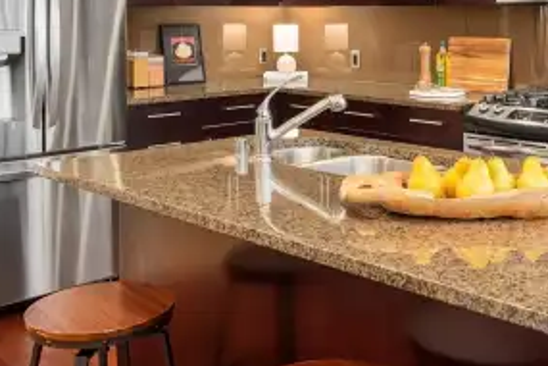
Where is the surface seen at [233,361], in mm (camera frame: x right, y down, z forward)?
(-102, 461, 2383)

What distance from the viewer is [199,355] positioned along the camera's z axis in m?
2.50

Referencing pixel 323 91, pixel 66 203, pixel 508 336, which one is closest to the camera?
pixel 508 336

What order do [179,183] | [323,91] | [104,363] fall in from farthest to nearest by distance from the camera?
[323,91], [104,363], [179,183]

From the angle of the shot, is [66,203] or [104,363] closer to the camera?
[104,363]

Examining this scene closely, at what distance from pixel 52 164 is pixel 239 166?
539 millimetres

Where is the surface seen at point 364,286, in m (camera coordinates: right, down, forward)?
(0.20, 0.23, 1.99)

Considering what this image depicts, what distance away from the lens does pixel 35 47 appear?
4.00 meters

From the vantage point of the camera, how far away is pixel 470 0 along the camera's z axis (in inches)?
172

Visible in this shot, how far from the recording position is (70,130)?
4171 mm

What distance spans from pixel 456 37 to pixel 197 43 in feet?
5.08

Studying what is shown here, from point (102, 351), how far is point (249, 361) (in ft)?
1.22

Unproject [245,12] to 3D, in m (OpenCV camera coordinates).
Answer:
(-0.19, -1.10, 5.70)

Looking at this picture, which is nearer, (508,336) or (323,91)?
(508,336)

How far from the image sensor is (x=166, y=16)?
17.2 ft

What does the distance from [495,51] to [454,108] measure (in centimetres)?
61

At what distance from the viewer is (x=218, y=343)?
2.42 meters

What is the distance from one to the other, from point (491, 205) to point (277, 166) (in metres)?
0.84

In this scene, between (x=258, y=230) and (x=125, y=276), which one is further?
(x=125, y=276)

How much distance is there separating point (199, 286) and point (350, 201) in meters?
0.67

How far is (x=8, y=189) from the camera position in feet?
13.2

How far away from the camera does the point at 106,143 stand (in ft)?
14.2

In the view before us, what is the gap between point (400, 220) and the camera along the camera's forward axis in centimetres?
187
